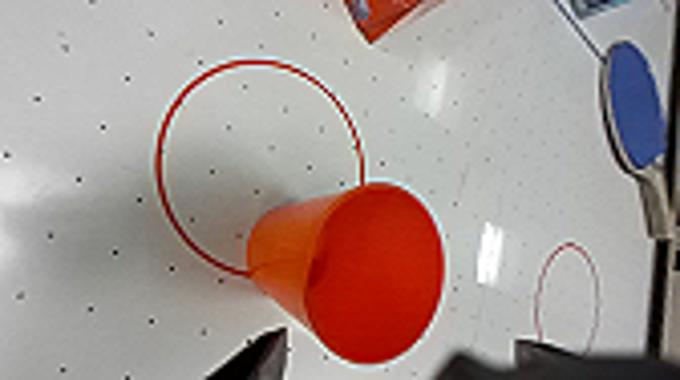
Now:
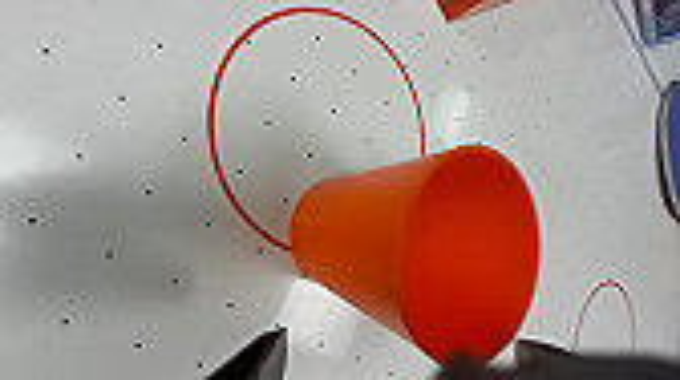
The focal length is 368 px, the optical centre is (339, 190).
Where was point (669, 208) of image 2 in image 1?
[621, 164]
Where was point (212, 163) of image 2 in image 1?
[167, 217]
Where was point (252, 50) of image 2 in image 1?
[187, 112]
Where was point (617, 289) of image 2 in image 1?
[575, 250]
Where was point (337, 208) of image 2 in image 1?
[273, 244]
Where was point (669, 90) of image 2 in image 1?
[609, 55]
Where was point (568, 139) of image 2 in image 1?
[507, 123]
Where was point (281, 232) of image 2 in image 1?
[238, 263]
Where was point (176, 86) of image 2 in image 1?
[123, 159]
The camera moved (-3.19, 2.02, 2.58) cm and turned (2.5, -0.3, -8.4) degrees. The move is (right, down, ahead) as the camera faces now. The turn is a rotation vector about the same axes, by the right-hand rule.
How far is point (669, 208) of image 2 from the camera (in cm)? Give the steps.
In image 1: (621, 164)
Lens distortion: small
Corrected for the turn = (621, 164) rotated by (-2.5, 0.3, 8.4) degrees = (624, 222)
Parallax in x = 624 - 669 = -45 px
Pixels from centre = 624 - 339 = 285 px
Depth = (focal length * move right - pixels from centre * move ahead) / parallax = (368 * (-3.19) - 285 * 2.58) / (-45) = (-1173.92 - 735.3) / (-45) = -1909.22 / (-45) = 42.4 cm
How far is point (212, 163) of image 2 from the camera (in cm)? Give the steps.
In image 1: (167, 217)
Lens distortion: small
Corrected for the turn = (167, 217) rotated by (-2.5, 0.3, 8.4) degrees = (166, 208)
Parallax in x = 166 - 212 = -46 px
Pixels from centre = 166 - 339 = -173 px
Depth = (focal length * move right - pixels from centre * move ahead) / parallax = (368 * (-3.19) - (-173) * 2.58) / (-46) = (-1173.92 - (-446.34)) / (-46) = -727.58 / (-46) = 15.8 cm
